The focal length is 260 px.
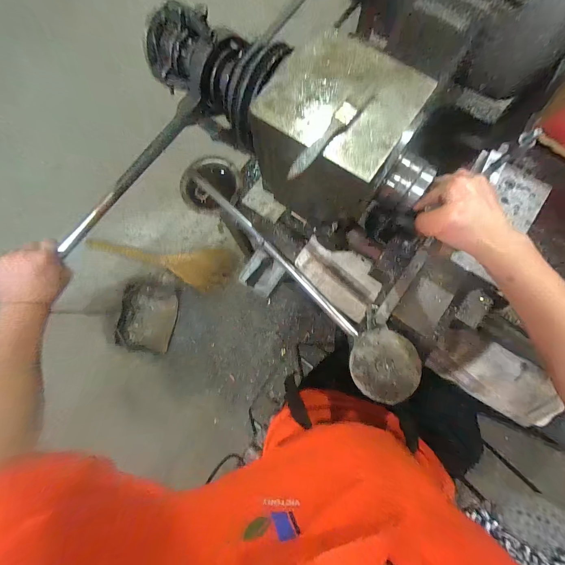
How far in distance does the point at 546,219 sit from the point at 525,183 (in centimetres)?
29.4

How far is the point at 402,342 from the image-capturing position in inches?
15.14

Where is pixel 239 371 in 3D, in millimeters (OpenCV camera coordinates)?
(-211, 436, 1277)

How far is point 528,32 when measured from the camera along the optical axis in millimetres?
395

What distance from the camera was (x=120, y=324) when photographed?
1.278 meters

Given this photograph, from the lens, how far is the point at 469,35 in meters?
0.443

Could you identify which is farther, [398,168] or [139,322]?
[139,322]

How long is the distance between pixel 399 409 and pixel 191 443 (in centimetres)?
101.9

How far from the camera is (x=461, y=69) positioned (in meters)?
0.476

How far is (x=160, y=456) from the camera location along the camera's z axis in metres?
1.140

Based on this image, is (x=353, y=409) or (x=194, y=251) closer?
(x=353, y=409)

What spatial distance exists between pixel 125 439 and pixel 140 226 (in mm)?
1026

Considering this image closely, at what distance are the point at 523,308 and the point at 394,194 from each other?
0.645ft

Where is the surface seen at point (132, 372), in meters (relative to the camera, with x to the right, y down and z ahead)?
(-0.735, 0.441, 1.273)

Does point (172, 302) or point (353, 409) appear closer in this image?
point (353, 409)

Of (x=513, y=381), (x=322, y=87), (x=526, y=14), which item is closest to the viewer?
(x=322, y=87)

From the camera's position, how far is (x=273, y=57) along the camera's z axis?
1.090 ft

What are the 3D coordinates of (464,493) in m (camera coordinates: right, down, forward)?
(0.405, 0.470, 0.579)

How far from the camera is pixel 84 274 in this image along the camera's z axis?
48.91 inches

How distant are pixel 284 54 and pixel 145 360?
54.11 inches

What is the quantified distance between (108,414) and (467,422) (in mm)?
1361

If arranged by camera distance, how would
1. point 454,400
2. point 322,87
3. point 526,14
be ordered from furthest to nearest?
1. point 454,400
2. point 526,14
3. point 322,87

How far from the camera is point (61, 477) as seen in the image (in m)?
0.221
